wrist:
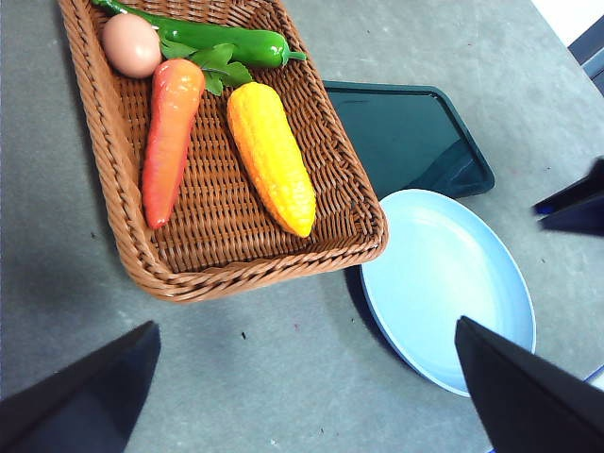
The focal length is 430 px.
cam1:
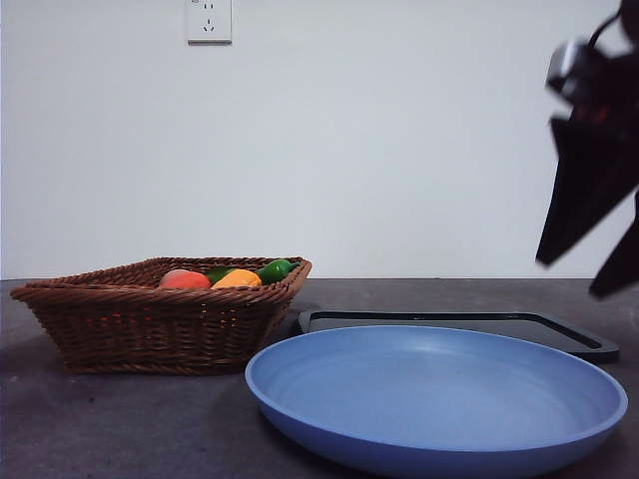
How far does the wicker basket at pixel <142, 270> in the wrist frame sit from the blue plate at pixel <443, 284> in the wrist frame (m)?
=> 0.294 m.
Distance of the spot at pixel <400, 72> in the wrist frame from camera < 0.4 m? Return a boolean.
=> False
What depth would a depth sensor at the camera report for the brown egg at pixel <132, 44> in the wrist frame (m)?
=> 0.327 m.
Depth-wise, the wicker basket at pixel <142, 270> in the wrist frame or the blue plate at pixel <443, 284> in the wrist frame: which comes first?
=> The wicker basket.
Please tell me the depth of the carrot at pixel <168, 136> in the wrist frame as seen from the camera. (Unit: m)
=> 0.311 m.
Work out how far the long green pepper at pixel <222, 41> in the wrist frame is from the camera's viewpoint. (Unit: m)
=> 0.376 m.
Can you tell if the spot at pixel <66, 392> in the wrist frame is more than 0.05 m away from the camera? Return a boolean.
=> True
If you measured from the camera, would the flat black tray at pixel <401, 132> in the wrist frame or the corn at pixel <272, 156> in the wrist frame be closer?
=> The corn.
